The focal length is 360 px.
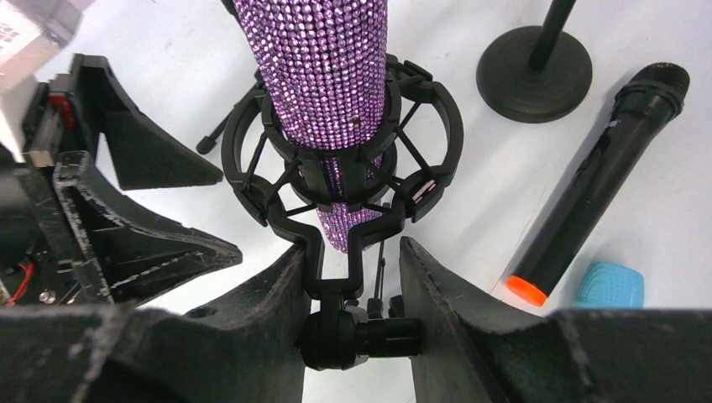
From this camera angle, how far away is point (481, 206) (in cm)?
34.3

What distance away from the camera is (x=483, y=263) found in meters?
0.327

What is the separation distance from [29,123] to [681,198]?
18.33 inches

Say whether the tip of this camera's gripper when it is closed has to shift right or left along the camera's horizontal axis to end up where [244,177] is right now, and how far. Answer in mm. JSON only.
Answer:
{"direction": "left", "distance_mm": 42}

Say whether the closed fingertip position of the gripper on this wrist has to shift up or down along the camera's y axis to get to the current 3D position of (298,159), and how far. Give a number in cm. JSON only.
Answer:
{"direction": "up", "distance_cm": 3.2}

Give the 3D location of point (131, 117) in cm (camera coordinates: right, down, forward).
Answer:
(-16.0, -6.0, 25.1)

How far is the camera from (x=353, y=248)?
0.121 metres

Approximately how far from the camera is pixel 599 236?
31.7 centimetres

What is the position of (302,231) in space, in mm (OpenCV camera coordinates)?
(-20, 10, 126)

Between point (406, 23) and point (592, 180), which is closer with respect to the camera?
point (592, 180)

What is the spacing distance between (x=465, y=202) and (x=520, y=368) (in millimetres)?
311

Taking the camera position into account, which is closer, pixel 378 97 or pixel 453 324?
pixel 453 324

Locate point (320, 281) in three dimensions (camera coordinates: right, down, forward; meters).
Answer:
(-0.012, 0.025, 0.114)

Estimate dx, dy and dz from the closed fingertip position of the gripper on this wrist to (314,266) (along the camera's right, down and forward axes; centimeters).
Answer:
(-1.4, 0.4, -3.2)

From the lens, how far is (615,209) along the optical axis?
12.64 inches

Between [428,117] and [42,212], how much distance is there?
321mm

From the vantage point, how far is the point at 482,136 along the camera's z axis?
364mm

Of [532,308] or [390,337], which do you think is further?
[532,308]

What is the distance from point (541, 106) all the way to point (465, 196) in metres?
0.116

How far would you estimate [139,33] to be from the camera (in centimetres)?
49.4

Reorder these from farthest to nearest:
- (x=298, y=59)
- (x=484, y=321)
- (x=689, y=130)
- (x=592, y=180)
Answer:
(x=689, y=130) > (x=592, y=180) > (x=298, y=59) > (x=484, y=321)

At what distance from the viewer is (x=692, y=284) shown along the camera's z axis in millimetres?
294

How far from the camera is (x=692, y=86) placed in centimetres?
34.3

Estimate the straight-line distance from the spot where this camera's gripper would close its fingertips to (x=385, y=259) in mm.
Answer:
191

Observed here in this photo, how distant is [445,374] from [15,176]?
0.215 metres

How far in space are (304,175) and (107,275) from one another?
0.139 meters

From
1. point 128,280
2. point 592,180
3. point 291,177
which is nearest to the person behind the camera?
point 291,177
